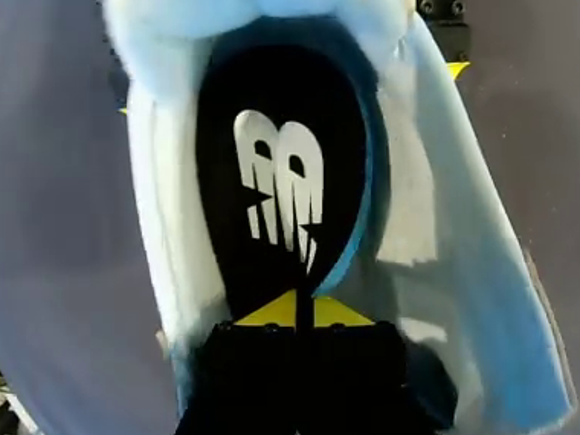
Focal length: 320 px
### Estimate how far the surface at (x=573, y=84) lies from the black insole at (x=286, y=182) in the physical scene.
Looks like 17.1cm.

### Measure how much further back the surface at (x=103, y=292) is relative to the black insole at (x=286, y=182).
I'd say 6.9cm.

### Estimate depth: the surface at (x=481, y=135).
I'd estimate 13.2cm.

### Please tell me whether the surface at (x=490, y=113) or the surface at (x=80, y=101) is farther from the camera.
That's the surface at (x=80, y=101).

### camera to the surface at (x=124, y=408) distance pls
About 20.3cm from the camera.

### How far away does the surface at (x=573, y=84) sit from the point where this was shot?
I'd say 11.7cm.

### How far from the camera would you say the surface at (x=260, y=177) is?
Looks like 10.9cm.

